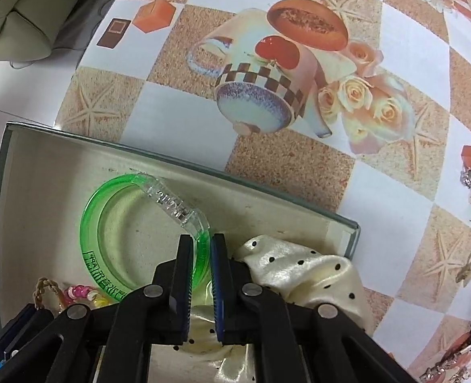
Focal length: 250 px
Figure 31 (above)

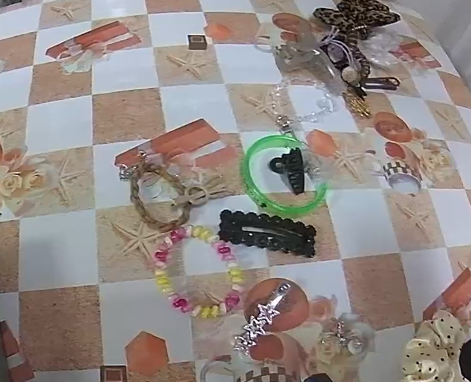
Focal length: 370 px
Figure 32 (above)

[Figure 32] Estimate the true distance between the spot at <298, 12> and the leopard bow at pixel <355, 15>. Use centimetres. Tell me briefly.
About 7.6 centimeters.
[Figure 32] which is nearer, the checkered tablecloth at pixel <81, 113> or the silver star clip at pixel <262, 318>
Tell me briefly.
The silver star clip, by the look of it.
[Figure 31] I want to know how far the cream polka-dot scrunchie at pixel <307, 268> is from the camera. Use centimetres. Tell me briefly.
Approximately 9.2 centimeters.
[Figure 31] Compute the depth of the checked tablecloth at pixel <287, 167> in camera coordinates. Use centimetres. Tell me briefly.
Looks like 13.0 centimeters.
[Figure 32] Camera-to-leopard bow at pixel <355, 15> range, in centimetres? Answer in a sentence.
It's about 43.3 centimeters away.
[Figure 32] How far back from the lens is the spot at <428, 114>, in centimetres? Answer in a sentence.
The spot at <428, 114> sits about 41.9 centimeters away.
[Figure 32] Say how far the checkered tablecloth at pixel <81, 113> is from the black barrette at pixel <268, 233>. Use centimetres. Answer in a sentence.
I get 20.6 centimeters.
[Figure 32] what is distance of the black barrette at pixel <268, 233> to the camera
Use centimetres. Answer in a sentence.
Its depth is about 29.2 centimeters.
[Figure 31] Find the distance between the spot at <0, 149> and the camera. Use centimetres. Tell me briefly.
Looks like 10.6 centimeters.
